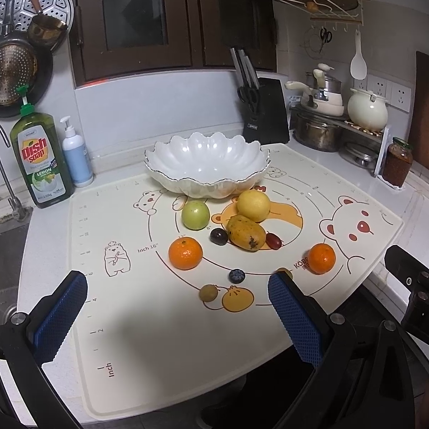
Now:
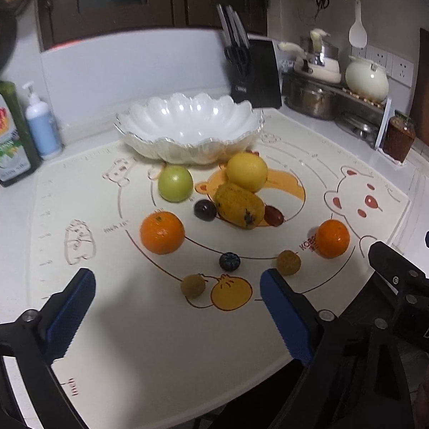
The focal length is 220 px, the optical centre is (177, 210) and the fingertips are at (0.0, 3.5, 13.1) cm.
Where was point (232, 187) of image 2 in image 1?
[241, 218]
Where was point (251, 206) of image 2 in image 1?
[255, 234]
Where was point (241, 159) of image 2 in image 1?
[249, 196]
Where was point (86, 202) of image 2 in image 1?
[121, 227]
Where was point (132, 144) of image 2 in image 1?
[159, 179]
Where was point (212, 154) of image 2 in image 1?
[225, 190]
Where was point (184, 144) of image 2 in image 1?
[203, 183]
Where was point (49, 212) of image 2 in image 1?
[88, 233]
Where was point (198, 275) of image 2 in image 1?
[213, 285]
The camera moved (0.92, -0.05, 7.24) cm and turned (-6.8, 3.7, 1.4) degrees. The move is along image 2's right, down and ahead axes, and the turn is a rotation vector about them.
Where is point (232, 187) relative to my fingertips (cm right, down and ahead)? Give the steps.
Match in image 1: (241, 218)
Lens distortion: small
Without the rotation = (241, 218) rotated by (6.8, -3.7, -1.4) degrees = (226, 191)
Disparity in x = 226 - 232 = -6 px, too small to triangulate
Depth ≈ 27.1 cm
Right of the camera ≈ 7.0 cm
Down from the camera ≈ -2.9 cm
From the fingertips = (right, down, depth) - fingertips = (7.0, -2.9, 27.1) - (0.0, 3.5, 13.1) = (7.0, -6.4, 14.0) cm
Would the fingertips close on that exact spot? no
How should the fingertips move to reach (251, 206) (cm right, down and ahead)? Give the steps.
Match in image 1: (255, 234)
Lens distortion: too large to triangulate
Depth ≈ 23.7 cm
Right of the camera ≈ 8.4 cm
Down from the camera ≈ -0.4 cm
From the fingertips = (right, down, depth) - fingertips = (8.4, -0.4, 23.7) - (0.0, 3.5, 13.1) = (8.4, -3.9, 10.6) cm
Would the fingertips close on that exact spot? no
